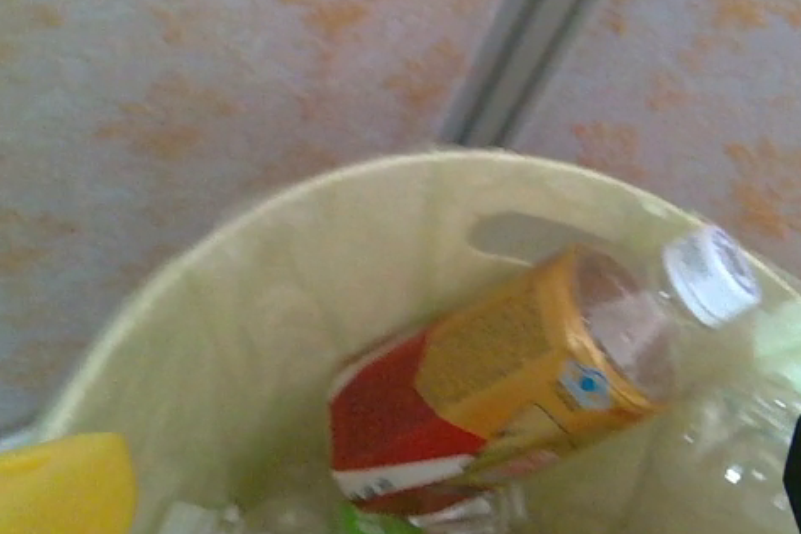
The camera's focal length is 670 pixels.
Which side edge, left or right, would the bin at (x=237, y=270) leave the frame through if it took the longest horizontal path out?
Answer:
right
Sharing only one half of the picture, right or left, which half would mostly show the bin at (x=237, y=270)?
Answer:
left
